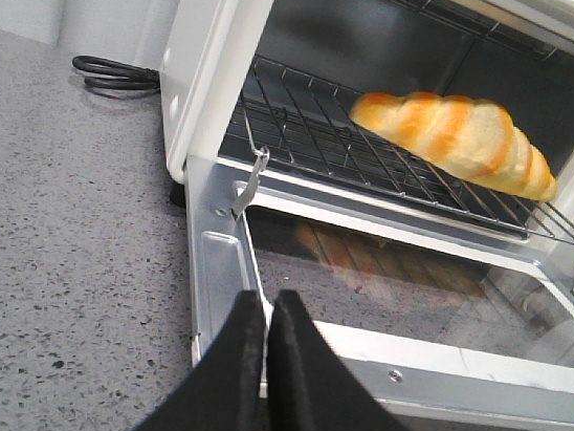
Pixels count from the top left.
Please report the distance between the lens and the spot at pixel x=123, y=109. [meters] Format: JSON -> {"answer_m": 0.440}
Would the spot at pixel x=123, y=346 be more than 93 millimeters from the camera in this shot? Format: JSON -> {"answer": true}
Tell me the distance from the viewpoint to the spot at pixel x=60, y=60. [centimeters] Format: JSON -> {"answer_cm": 48.5}
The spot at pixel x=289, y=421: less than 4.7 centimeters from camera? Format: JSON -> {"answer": false}
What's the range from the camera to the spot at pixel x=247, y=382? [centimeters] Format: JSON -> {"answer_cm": 7.7}
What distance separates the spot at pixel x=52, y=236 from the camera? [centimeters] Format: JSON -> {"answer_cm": 26.3}
